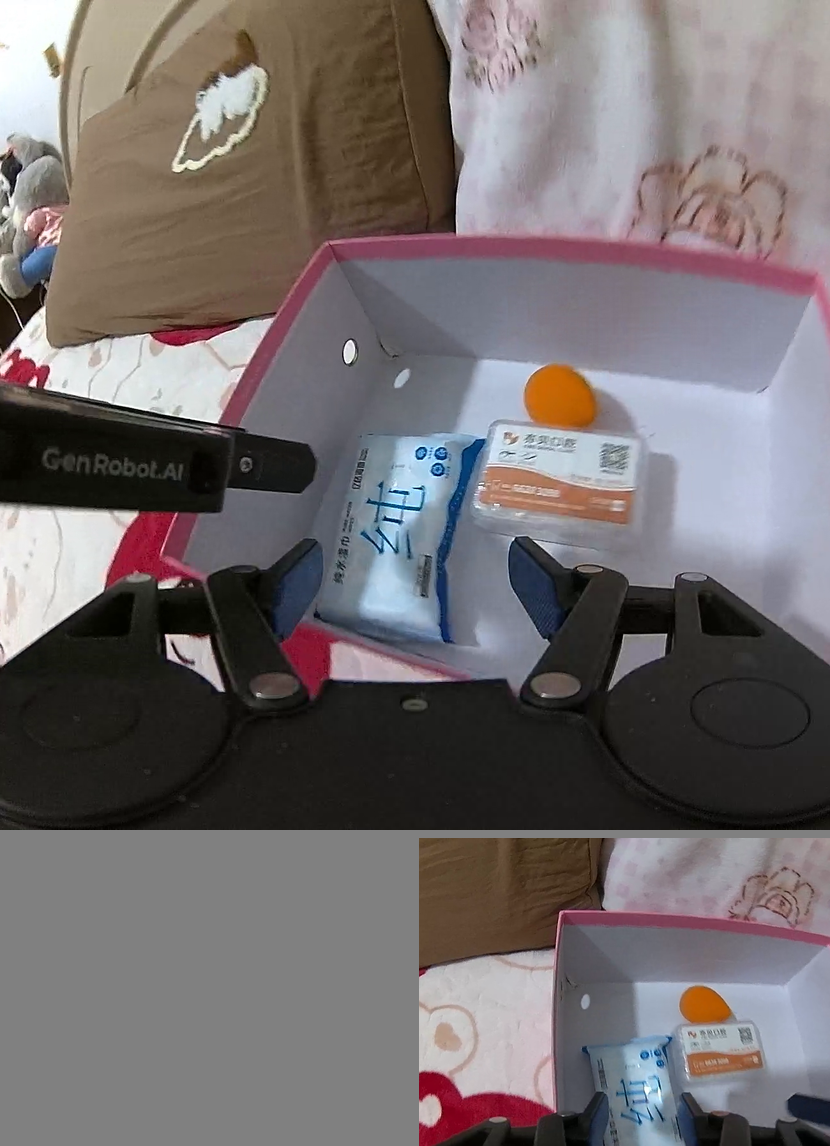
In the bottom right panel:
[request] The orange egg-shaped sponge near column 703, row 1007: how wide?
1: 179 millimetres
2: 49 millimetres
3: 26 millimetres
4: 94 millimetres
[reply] 2
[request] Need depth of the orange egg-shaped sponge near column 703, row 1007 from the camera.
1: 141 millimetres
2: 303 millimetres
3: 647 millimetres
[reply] 2
